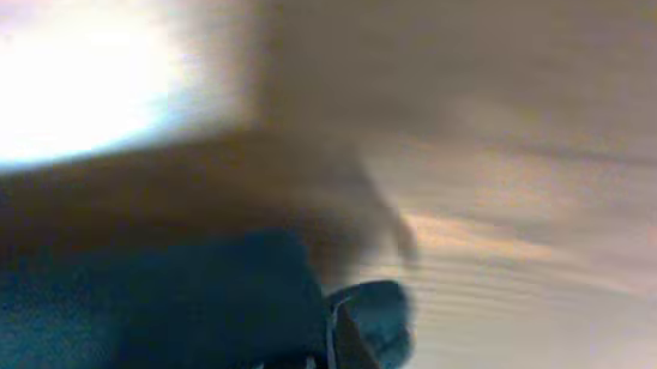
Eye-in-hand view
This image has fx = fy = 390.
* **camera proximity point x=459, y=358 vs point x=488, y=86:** point x=488, y=86
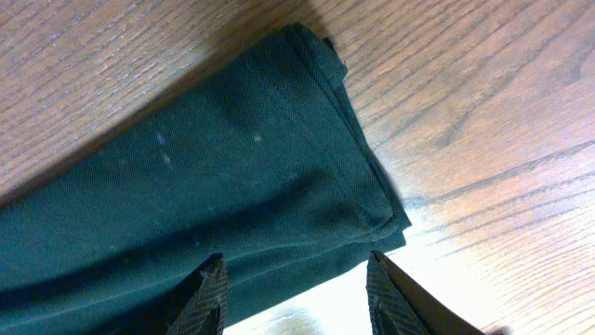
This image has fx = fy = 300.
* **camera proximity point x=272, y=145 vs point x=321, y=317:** point x=272, y=145
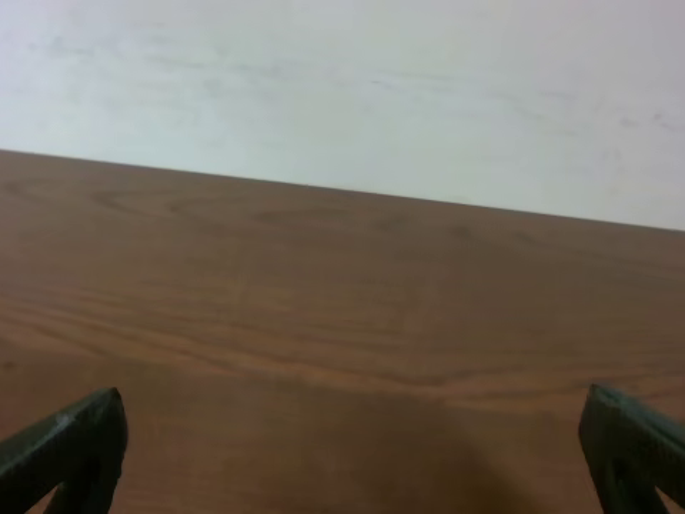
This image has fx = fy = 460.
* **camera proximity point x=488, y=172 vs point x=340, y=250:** point x=340, y=250
